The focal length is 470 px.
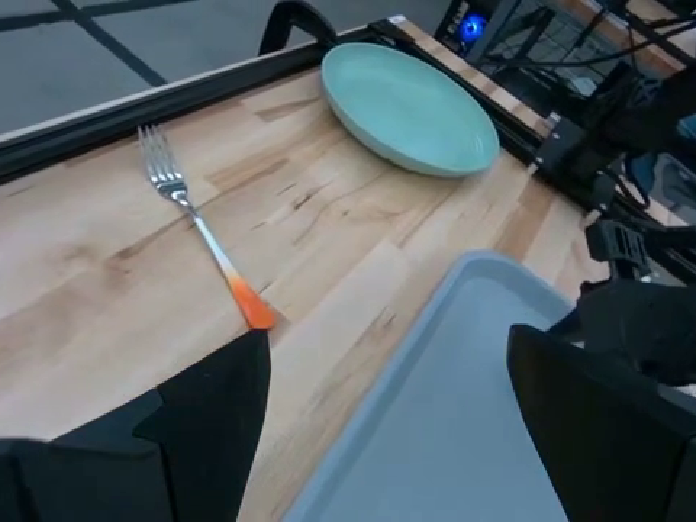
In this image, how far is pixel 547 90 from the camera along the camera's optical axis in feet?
9.350

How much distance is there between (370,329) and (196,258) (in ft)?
0.500

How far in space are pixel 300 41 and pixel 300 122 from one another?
7.12 inches

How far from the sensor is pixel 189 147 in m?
0.440

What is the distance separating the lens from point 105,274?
1.086 ft

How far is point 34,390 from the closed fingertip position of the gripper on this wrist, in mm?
258

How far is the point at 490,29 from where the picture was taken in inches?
90.83

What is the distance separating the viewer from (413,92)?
681 millimetres

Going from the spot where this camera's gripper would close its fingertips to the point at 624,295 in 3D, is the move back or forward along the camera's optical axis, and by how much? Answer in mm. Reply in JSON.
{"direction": "forward", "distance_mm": 168}

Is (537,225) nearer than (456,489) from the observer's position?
No

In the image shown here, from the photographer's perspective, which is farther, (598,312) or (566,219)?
(566,219)

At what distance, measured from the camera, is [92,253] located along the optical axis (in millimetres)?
337

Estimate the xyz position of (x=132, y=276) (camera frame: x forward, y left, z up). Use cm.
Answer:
(33.9, 15.6, -1.1)

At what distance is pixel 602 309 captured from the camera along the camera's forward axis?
282 mm

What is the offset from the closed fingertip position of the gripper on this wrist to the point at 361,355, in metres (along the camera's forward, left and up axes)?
(0.265, -0.001, -0.055)

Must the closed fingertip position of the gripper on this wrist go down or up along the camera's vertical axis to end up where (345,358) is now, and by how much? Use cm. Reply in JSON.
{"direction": "down", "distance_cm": 5.6}

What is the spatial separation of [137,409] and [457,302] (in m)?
0.409

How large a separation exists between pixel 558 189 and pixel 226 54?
2.009m

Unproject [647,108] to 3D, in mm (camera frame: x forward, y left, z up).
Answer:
(553, -353, 180)

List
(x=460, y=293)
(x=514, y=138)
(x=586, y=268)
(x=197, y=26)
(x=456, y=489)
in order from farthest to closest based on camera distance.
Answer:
(x=197, y=26), (x=514, y=138), (x=586, y=268), (x=460, y=293), (x=456, y=489)

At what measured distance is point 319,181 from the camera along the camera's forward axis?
48.4 centimetres

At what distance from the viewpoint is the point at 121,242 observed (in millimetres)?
351

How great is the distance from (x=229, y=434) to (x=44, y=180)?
1.187 feet

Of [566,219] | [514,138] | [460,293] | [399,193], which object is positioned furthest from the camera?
[514,138]

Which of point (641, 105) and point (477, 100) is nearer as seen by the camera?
point (641, 105)

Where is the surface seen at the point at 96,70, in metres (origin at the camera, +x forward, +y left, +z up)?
(1.816, 0.981, 0.743)

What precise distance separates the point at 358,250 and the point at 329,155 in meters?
0.131
